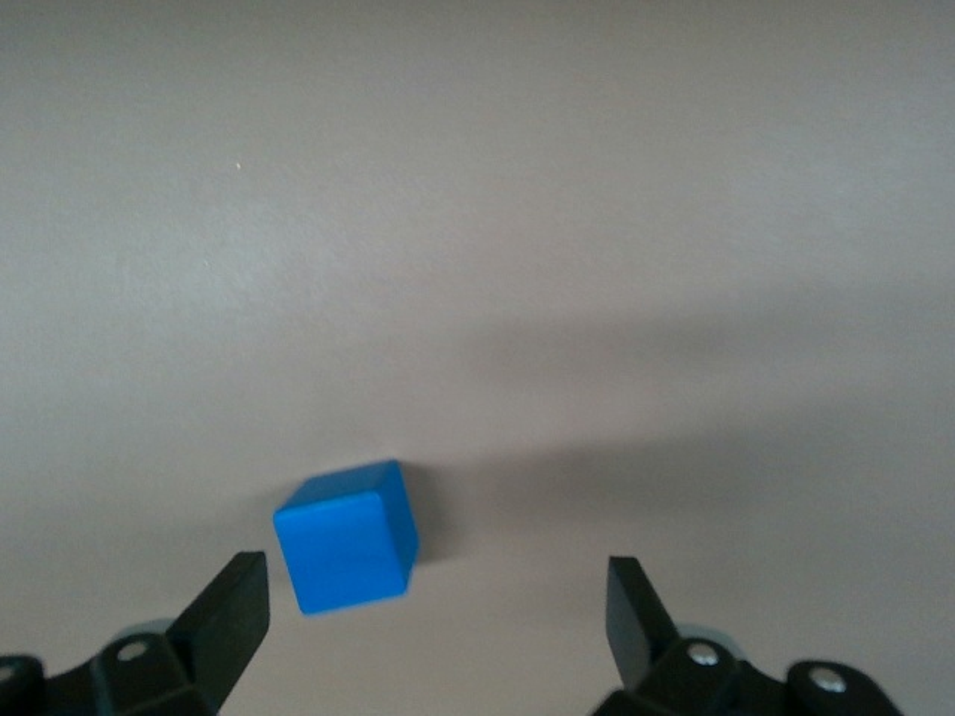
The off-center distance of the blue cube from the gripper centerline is 4.6 centimeters to the left.
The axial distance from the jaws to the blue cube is 8.3 centimeters.
